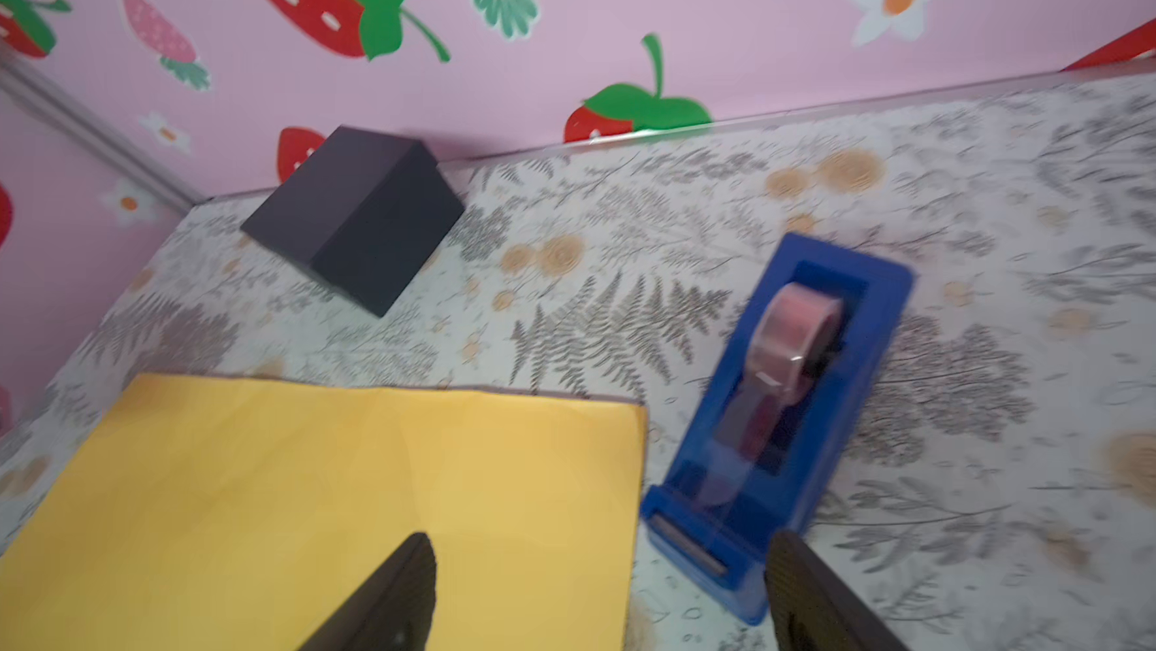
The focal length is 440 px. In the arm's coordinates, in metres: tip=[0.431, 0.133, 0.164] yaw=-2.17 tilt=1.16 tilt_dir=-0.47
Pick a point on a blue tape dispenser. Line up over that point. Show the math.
Blue tape dispenser: at (741, 488)
Where the gripper would land: (692, 631)
Offset right in the picture ≈ 0.032 m
Offset up in the picture ≈ 0.040 m
Picture right, in the arm's axes = (cos(yaw), sin(yaw)) = (cos(-2.17), sin(-2.17)) = (-0.564, -0.826)
Picture up, in the arm's axes = (-sin(yaw), cos(yaw)) = (0.826, -0.564)
Move = offset right * picture right + offset up * picture up = 0.032 * (-0.564, -0.826) + 0.040 * (0.826, -0.564) = (0.015, -0.049) m
Goal = tip + move = (0.431, 0.133) + (0.015, -0.049) = (0.446, 0.084) m
Distance to move = sqrt(0.015^2 + (-0.049)^2) = 0.051 m
Lined up before the move (within 0.02 m)? 0.051 >= 0.02, so no
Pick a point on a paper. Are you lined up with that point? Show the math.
Paper: at (236, 496)
Where the gripper would land: (692, 631)
Offset right in the picture ≈ -0.339 m
Offset up in the picture ≈ 0.086 m
Picture right, in the arm's axes = (cos(yaw), sin(yaw)) = (cos(-2.17), sin(-2.17)) = (-0.564, -0.826)
Picture up, in the arm's axes = (-sin(yaw), cos(yaw)) = (0.826, -0.564)
Move = offset right * picture right + offset up * picture up = -0.339 * (-0.564, -0.826) + 0.086 * (0.826, -0.564) = (0.262, 0.232) m
Goal = tip + move = (0.431, 0.133) + (0.262, 0.232) = (0.693, 0.365) m
Distance to move = sqrt(0.262^2 + 0.232^2) = 0.350 m
Lined up (within 0.02 m)? 0.350 >= 0.02, so no
